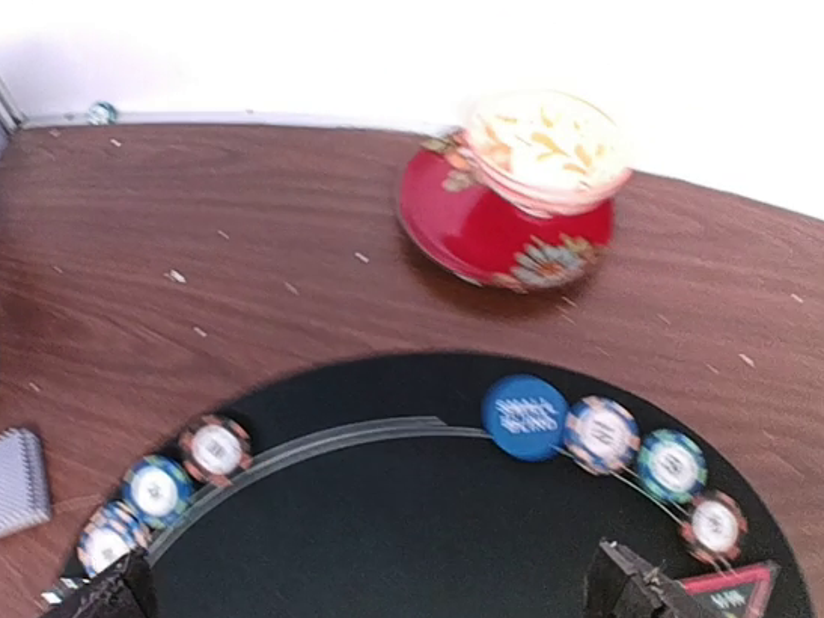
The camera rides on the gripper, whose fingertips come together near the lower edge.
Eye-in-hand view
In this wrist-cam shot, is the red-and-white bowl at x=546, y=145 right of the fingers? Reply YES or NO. YES
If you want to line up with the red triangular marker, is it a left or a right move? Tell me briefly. The answer is right.
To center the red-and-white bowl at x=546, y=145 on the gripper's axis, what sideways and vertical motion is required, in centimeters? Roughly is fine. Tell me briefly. Move the gripper 13cm to the right and 6cm up.
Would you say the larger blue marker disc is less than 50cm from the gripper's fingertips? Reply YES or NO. YES
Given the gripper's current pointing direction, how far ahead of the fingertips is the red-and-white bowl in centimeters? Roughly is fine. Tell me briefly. About 31cm along the axis.
